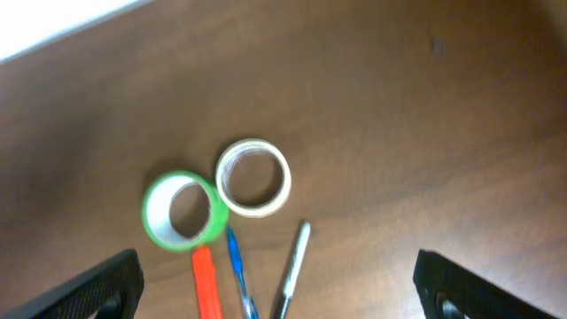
Question: Measuring x from the photo's centre, increasing to the left, is the green tape roll's horizontal error negative or positive? Return JSON.
Answer: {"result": "positive"}

Question: For someone standing in front of the camera and facing it, is the green tape roll to their left or right? Return JSON.
Answer: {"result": "right"}

